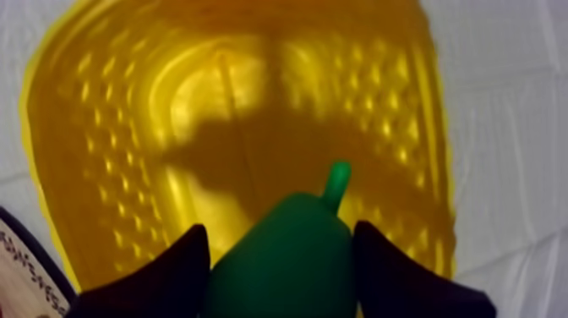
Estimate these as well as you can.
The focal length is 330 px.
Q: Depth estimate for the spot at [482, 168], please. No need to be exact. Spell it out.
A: twenty-four centimetres
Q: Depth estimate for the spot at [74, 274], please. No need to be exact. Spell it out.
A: twelve centimetres
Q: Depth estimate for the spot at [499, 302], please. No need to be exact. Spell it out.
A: twenty-eight centimetres
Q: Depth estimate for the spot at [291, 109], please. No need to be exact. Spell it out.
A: twenty-two centimetres
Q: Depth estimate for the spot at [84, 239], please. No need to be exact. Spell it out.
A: thirteen centimetres
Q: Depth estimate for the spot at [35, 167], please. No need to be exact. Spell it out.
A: eleven centimetres
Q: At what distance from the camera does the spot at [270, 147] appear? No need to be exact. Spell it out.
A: twenty-two centimetres
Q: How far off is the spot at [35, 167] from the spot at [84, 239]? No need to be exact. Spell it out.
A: four centimetres
